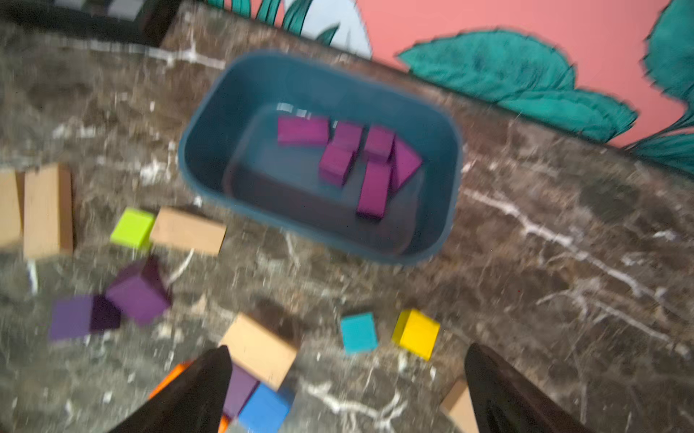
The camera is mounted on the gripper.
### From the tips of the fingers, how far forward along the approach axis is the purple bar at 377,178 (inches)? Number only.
7.8

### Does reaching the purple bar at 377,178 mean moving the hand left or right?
right

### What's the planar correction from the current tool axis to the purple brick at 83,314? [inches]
left 8.4, down 2.5

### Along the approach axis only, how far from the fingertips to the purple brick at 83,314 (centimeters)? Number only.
8.1

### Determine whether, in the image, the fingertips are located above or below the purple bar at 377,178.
below

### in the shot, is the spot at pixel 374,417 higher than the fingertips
no

